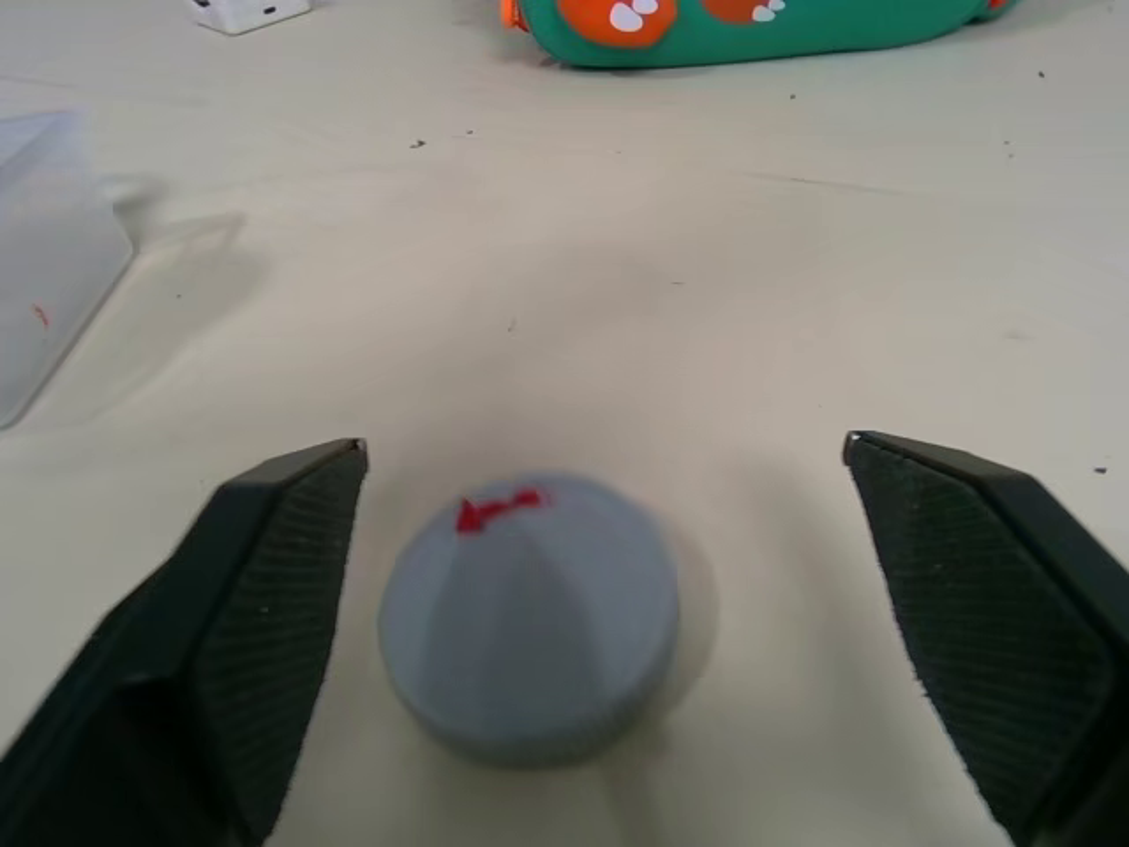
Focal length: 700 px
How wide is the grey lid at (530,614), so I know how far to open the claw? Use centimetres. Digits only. 4.9
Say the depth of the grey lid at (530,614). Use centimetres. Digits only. 11.0
